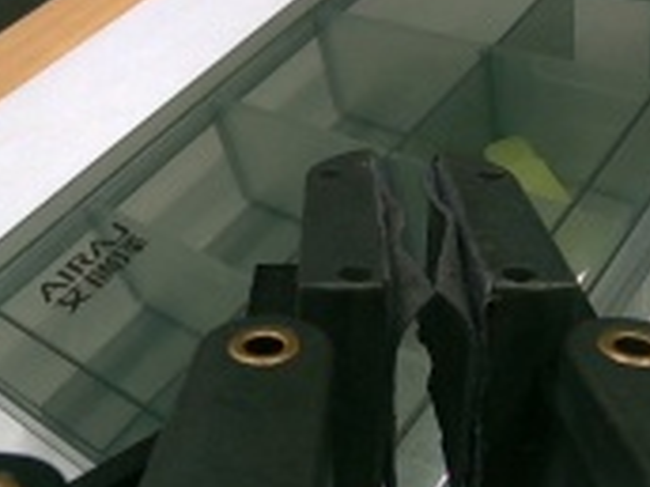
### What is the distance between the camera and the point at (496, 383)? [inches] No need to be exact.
3

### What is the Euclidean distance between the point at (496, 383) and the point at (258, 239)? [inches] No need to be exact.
7

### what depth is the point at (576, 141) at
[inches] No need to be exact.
9

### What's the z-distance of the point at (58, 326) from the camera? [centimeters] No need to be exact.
18

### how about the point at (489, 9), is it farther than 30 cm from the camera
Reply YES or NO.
NO.

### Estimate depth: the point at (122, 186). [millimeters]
220

